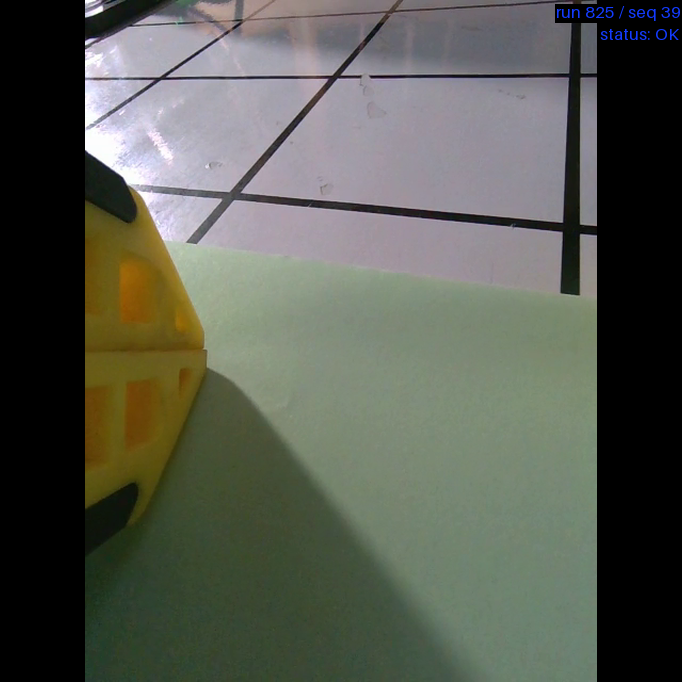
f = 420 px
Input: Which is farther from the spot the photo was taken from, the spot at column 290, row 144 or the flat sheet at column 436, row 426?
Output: The spot at column 290, row 144 is the more distant one.
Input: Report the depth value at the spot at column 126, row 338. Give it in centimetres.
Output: Approximately 6.1 cm.
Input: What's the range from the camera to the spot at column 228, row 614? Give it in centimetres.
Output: Estimated at 6.1 cm.
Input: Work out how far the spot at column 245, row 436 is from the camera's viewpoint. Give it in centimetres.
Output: Somewhere near 8.0 cm.
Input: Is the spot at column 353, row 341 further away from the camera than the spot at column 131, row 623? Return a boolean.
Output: True
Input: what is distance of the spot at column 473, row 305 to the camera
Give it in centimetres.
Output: Its depth is about 9.4 cm.
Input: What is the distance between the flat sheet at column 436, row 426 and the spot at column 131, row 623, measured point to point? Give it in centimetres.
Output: My estimate is 5.7 cm.
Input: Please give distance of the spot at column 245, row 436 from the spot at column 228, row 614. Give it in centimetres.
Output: Straight line: 2.9 cm.
